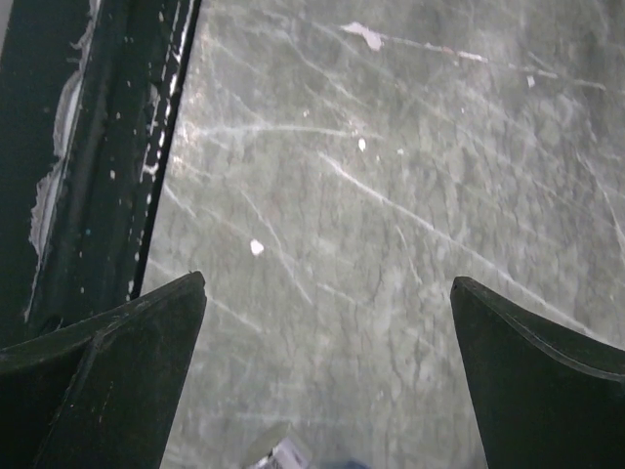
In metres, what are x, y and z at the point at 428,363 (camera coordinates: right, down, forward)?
(0.084, 0.094, 0.303)

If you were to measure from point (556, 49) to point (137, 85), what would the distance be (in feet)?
1.04

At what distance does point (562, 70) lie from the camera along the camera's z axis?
1.037 ft

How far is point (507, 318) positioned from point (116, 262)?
272mm

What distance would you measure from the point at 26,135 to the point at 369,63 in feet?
0.80

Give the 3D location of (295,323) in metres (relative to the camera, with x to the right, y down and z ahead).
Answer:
(-0.012, 0.063, 0.302)

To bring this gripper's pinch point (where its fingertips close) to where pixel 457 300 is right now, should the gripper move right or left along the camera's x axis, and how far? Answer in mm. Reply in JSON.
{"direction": "right", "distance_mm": 43}

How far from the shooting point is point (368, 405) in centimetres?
30.1

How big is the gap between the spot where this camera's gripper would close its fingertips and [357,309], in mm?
161

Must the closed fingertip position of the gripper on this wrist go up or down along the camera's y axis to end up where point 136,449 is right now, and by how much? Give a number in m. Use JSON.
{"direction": "down", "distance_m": 0.035}

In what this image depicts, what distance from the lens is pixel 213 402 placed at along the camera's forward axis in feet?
0.98

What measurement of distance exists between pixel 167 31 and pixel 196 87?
4.5cm

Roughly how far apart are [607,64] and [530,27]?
69 mm

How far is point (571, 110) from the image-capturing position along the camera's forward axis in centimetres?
31.5

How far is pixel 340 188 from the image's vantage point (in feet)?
1.01

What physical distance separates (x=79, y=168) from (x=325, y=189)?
0.17m

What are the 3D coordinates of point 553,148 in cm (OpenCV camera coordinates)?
(18.6, -6.7, 31.3)

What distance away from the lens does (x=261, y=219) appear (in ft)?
1.00

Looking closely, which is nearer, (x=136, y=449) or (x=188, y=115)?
(x=136, y=449)

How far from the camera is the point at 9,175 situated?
29.7 cm

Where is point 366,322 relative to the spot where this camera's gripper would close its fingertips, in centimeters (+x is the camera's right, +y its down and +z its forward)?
(3.5, 4.6, 15.4)

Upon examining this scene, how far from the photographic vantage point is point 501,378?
98 millimetres

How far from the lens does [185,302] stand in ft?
0.44
